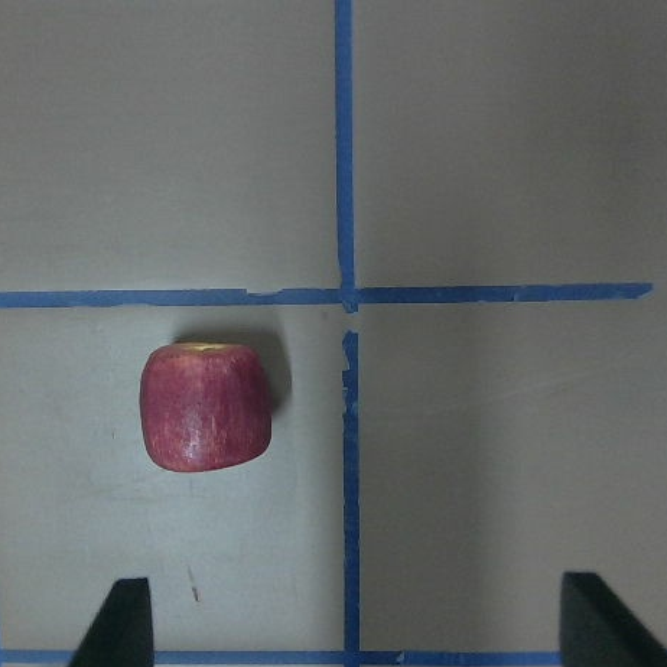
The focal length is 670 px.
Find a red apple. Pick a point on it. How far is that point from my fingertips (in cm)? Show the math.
Where the fingertips would meet: pixel (351, 589), depth ≈ 16.0 cm
Red apple: pixel (204, 397), depth ≈ 35.1 cm
Forward = object depth - fingertip depth = 35.1 - 16.0 = 19.1 cm
Right of the fingertips ≈ -6.3 cm
Down from the fingertips ≈ -3.2 cm
Straight-line distance = √(forward² + right² + down²) = √(19.1² + (-6.3)² + (-3.2)²) = 20.4 cm
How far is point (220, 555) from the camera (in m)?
0.44
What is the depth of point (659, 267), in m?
0.40
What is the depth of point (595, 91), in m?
0.39
